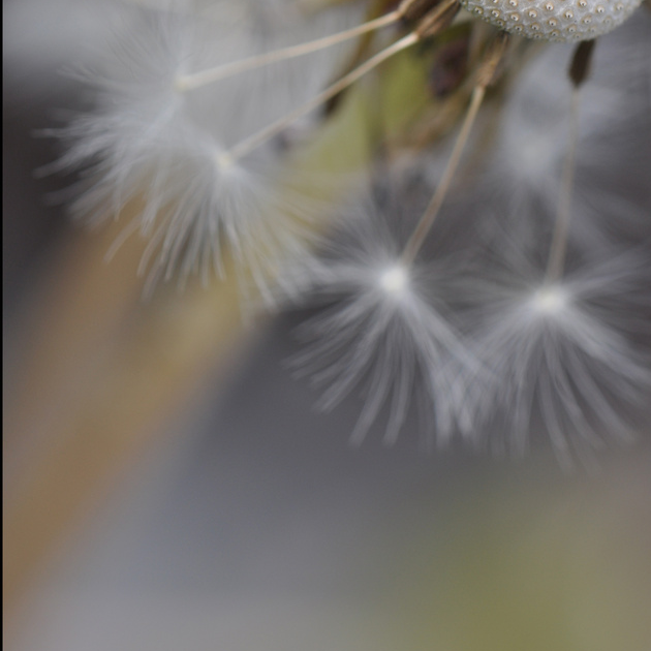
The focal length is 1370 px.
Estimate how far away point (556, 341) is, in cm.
7.6
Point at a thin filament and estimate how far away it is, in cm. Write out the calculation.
Position in the image: (456, 153)
Opposite edges: (406, 265), (504, 37)
Apparent size = sqrt((504 - 406)^2 + (265 - 37)^2) = 248 px
True size ≈ 1.2 cm
Depth = focal length * true size / apparent size = 1370 * 1.2 / 248 = 6.6 cm
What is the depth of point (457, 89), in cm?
6.9
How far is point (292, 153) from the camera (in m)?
0.079
